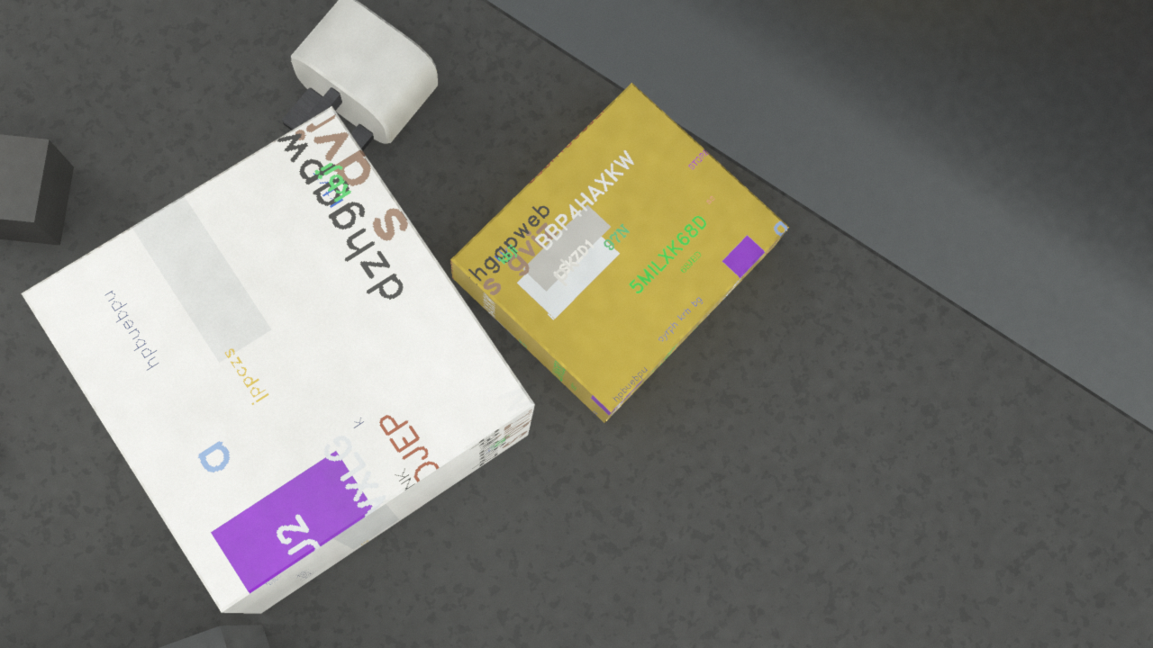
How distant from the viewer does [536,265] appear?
18.21 inches

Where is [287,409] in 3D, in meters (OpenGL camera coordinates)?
(-0.083, -0.025, -0.403)

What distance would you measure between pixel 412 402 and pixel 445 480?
0.05 meters

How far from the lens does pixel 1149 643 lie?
476 mm

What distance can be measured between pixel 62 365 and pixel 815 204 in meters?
0.31

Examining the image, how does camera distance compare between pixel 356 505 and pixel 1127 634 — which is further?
pixel 1127 634

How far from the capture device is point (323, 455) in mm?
401

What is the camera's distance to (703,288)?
18.29 inches

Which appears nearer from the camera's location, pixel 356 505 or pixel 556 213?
pixel 356 505

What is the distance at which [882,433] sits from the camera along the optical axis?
19.12 inches

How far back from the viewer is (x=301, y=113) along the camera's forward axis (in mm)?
487

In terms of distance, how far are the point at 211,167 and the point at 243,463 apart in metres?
0.14

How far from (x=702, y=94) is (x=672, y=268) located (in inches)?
5.05

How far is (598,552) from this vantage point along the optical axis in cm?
47.1

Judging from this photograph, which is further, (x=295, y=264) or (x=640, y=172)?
(x=640, y=172)

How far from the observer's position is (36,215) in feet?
1.49

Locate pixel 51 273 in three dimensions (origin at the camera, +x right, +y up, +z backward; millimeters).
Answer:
(-180, 17, -479)
